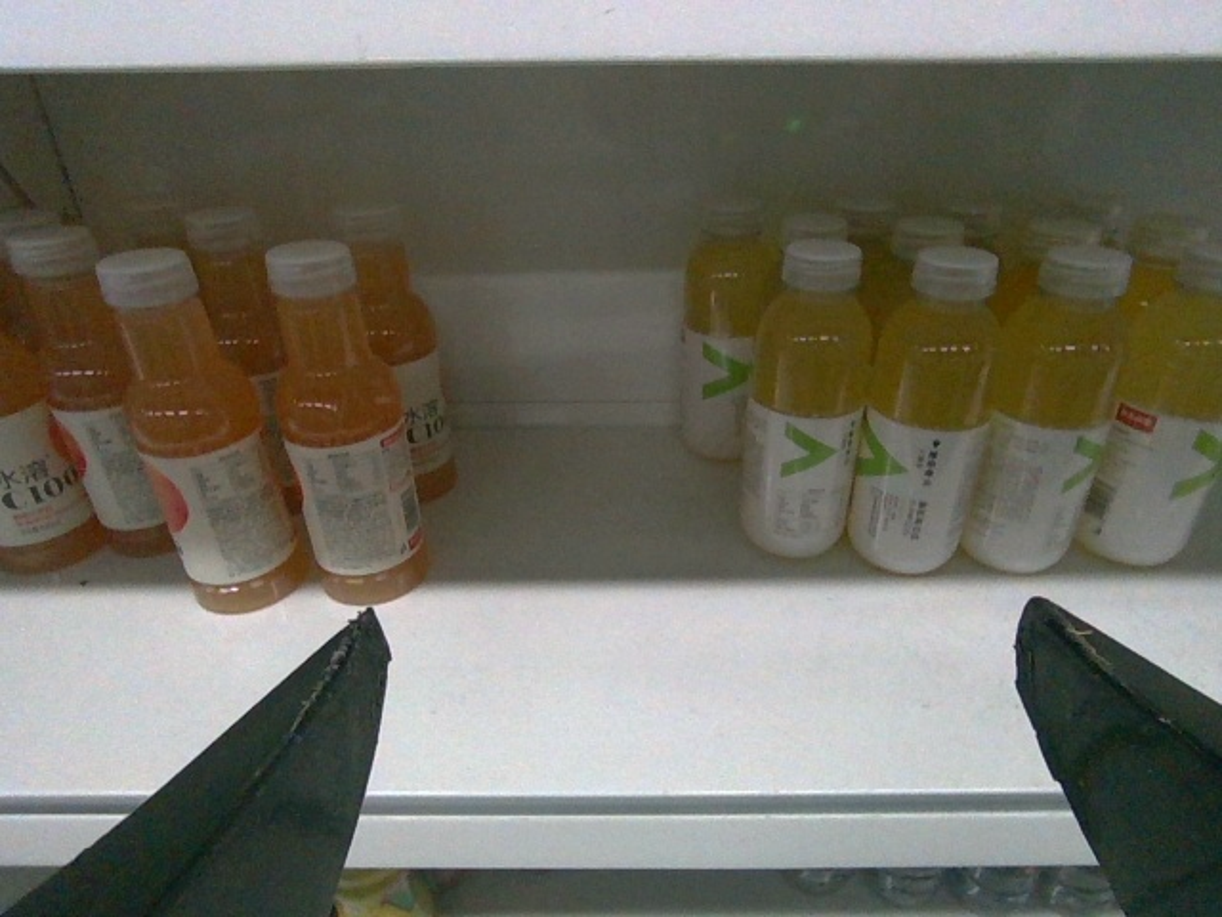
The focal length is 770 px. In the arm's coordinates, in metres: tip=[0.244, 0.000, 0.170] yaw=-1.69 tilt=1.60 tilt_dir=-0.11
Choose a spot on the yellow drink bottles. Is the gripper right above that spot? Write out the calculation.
Yellow drink bottles: at (917, 402)
Going straight down, the gripper lands: below the picture
Gap right in the picture ≈ 0.141 m
Gap up in the picture ≈ 0.289 m
Picture right, in the arm's axes = (cos(yaw), sin(yaw)) = (cos(-1.69), sin(-1.69)) = (-0.119, -0.993)
Picture up, in the arm's axes = (-sin(yaw), cos(yaw)) = (0.993, -0.119)
Move = gap right * picture right + gap up * picture up = 0.141 * (-0.119, -0.993) + 0.289 * (0.993, -0.119) = (0.270, -0.174) m
Target = tip + move = (0.244, 0.000) + (0.270, -0.174) = (0.514, -0.174) m
Length of the move = sqrt(0.270^2 + (-0.174)^2) = 0.321 m
Lined up (within 0.02 m)? 0.321 >= 0.02, so no
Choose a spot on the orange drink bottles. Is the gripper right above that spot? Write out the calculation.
Orange drink bottles: at (251, 423)
Going straight down, the gripper lands: below the picture
Gap right in the picture ≈ -0.203 m
Gap up in the picture ≈ 0.283 m
Picture right, in the arm's axes = (cos(yaw), sin(yaw)) = (cos(-1.69), sin(-1.69)) = (-0.119, -0.993)
Picture up, in the arm's axes = (-sin(yaw), cos(yaw)) = (0.993, -0.119)
Move = gap right * picture right + gap up * picture up = -0.203 * (-0.119, -0.993) + 0.283 * (0.993, -0.119) = (0.305, 0.168) m
Target = tip + move = (0.244, 0.000) + (0.305, 0.168) = (0.549, 0.168) m
Length of the move = sqrt(0.305^2 + 0.168^2) = 0.348 m
Lined up (within 0.02 m)? 0.348 >= 0.02, so no
